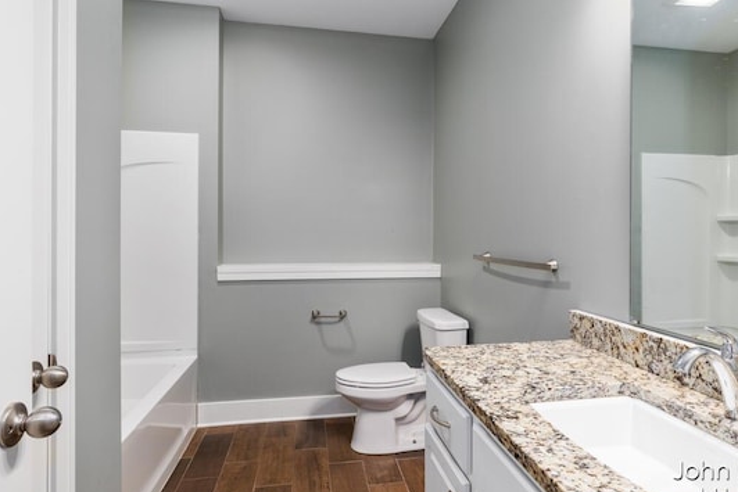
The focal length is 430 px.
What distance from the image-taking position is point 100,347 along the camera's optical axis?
1.09m

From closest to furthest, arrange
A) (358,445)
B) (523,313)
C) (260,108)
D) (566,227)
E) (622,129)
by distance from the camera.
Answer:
(622,129), (566,227), (523,313), (358,445), (260,108)

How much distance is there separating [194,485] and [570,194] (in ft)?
6.89

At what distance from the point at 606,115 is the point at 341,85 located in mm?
2004

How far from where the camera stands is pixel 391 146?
3.02 metres

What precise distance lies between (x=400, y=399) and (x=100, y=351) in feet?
5.35

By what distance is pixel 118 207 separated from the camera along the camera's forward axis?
1219mm

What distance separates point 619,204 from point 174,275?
7.87 ft

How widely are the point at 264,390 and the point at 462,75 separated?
2.31 metres

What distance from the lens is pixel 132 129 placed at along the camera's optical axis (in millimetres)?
2612

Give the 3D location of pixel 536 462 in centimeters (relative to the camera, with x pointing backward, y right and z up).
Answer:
(-70, 27, -35)

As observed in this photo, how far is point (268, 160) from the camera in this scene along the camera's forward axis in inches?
113

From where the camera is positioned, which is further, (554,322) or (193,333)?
(193,333)

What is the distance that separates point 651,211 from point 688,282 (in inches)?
8.3

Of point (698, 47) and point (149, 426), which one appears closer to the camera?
point (698, 47)

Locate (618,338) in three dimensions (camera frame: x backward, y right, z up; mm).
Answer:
(-1205, 705, -262)

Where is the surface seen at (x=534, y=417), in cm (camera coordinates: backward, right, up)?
(-85, 33, -34)

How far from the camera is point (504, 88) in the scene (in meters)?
1.96

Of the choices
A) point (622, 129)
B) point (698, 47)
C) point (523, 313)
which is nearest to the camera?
point (698, 47)

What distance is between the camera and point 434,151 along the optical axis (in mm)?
3027

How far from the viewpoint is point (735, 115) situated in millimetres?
912

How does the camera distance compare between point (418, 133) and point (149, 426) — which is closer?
point (149, 426)

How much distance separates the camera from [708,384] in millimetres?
931
